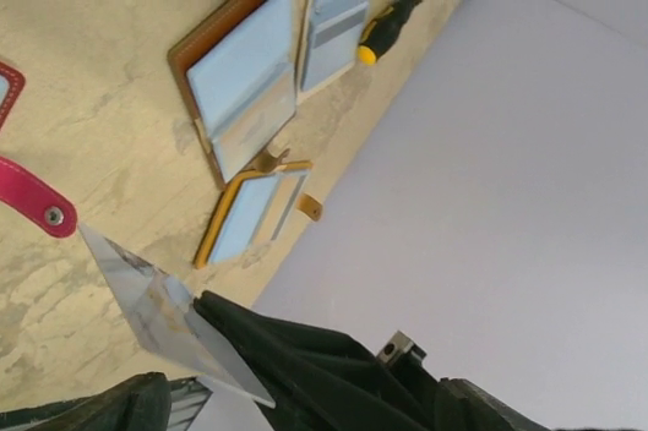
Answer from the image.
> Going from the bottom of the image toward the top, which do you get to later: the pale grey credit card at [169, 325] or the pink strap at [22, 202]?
the pink strap
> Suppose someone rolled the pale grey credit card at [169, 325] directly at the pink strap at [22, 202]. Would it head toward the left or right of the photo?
left
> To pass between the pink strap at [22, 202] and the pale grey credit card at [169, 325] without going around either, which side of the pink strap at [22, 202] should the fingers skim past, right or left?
right
